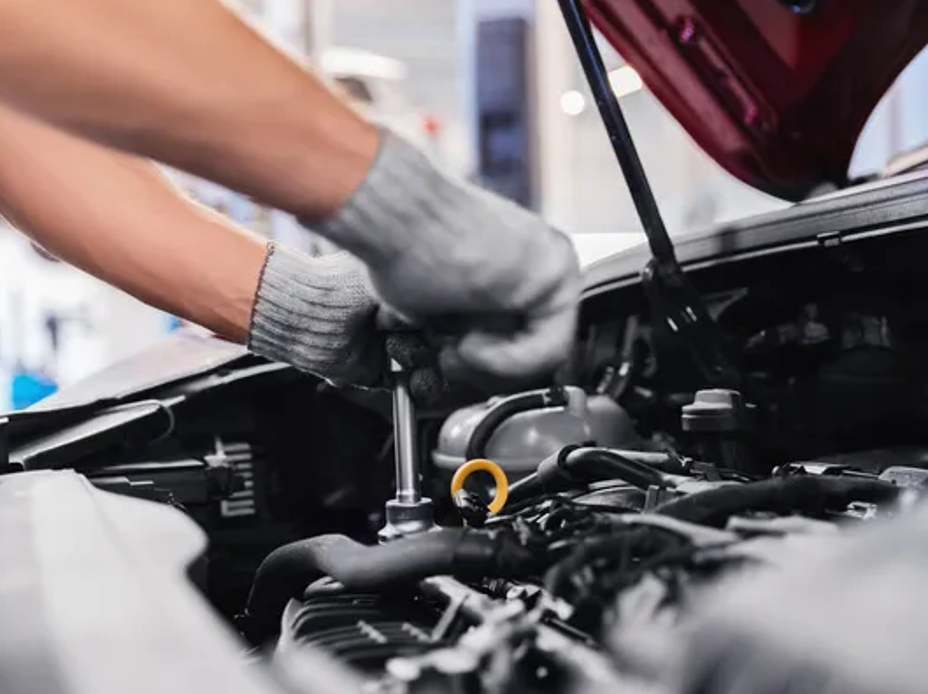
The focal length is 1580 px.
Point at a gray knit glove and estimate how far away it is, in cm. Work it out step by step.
Pixel: (462, 265)
Opposite edges: (364, 181), (567, 356)
Apparent span = √((567 − 364)² + (356 − 181)²) = 268 px
True span ≈ 18.5 cm
Distance from the camera = focal length × true span ÷ apparent span = 1580 × 18.5 ÷ 268 = 109.1 cm
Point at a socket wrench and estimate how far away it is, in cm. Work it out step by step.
Pixel: (406, 468)
Opposite edges: (399, 363), (407, 535)
Apparent span = √((407 − 399)² + (535 − 363)²) = 172 px
True span ≈ 13.4 cm
Distance from the camera = focal length × true span ÷ apparent span = 1580 × 13.4 ÷ 172 = 123.1 cm
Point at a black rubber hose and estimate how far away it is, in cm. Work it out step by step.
Pixel: (376, 565)
Opposite edges: (253, 586), (527, 551)
Apparent span = √((527 − 253)² + (586 − 551)²) = 276 px
True span ≈ 19.3 cm
Distance from the camera = focal length × true span ÷ apparent span = 1580 × 19.3 ÷ 276 = 110.5 cm
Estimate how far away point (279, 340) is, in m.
1.31
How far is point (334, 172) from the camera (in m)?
1.04
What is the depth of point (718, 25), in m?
1.48
